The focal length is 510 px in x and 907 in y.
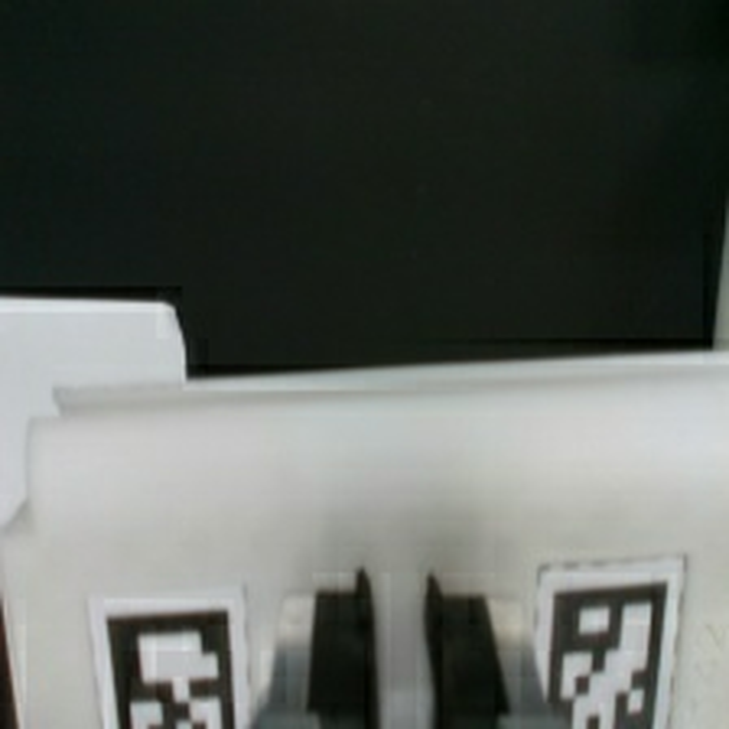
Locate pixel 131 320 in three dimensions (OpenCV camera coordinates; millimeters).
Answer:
(-75, -7, 163)

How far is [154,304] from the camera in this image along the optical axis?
0.161m

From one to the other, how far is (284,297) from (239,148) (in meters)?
0.028

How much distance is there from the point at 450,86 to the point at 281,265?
5.7cm

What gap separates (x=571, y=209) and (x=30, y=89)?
0.526 feet

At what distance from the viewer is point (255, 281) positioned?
0.157 m

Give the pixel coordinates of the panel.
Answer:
(392, 489)

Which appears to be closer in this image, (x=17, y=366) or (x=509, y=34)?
(x=509, y=34)

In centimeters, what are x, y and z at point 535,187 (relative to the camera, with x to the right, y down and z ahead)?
(4.7, -2.7, 14.5)

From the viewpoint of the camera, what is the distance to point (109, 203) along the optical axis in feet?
0.517

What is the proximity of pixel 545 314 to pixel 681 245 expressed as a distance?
0.124ft

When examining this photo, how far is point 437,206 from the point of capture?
14.8cm

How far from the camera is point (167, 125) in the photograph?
0.152 m

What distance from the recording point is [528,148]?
144 mm

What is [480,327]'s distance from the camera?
0.153 m

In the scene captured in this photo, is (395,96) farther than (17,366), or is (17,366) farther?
(17,366)

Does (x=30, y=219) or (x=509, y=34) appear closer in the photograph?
(x=509, y=34)

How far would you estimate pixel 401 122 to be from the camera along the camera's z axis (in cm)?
14.6
